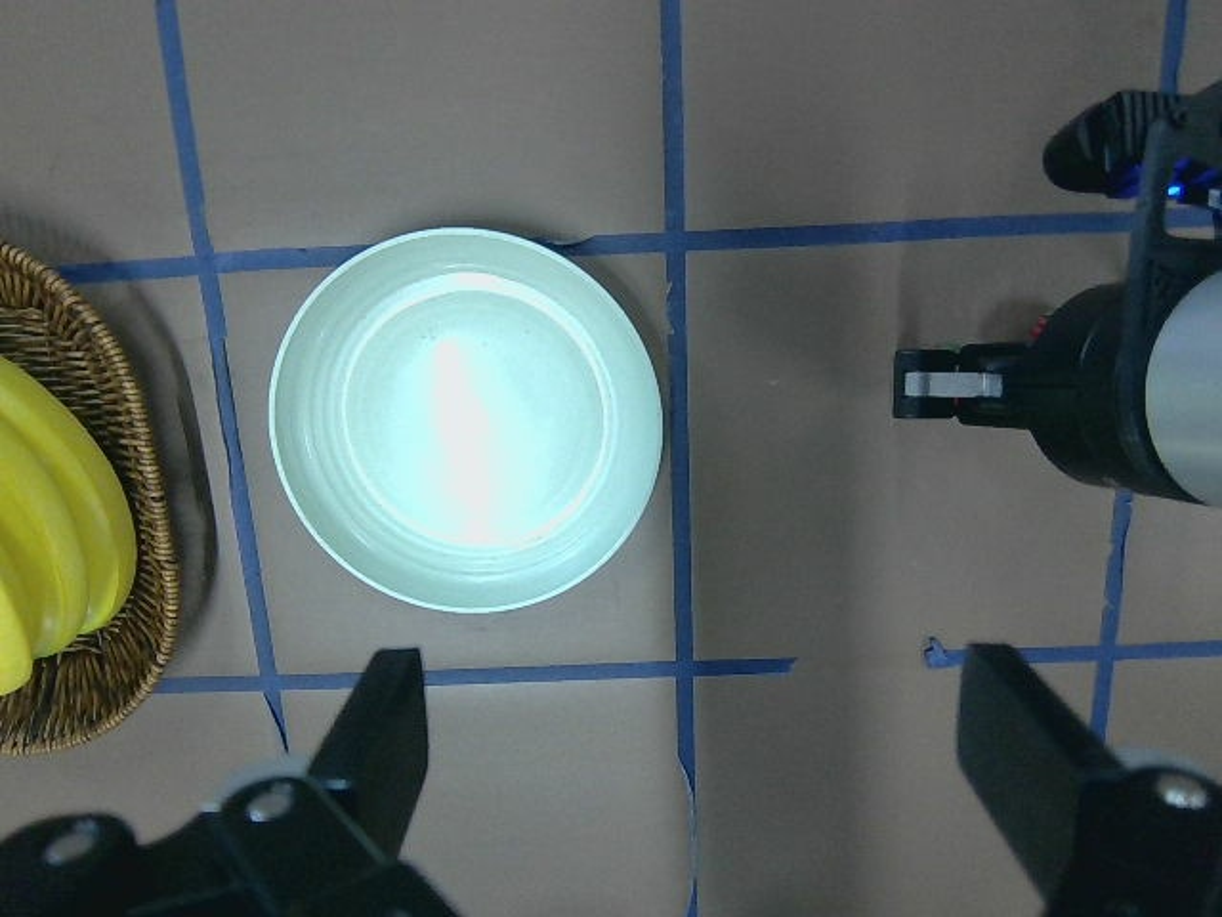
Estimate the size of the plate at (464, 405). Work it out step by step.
Physical span ≈ 19.7 cm
Edges: (270, 421), (661, 421)
Span in pixels = 661 - 270 = 391 px
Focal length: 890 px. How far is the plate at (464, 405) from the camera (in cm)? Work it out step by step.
Distance = focal length * physical span / span in pixels = 890 * 19.7 / 391 = 44.8 cm
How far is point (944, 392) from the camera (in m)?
0.339
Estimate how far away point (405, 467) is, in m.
0.471
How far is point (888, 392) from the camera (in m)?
0.468
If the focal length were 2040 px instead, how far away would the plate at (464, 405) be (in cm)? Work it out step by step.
Distance = focal length * physical span / span in pixels = 2040 * 19.7 / 391 = 102.8 cm
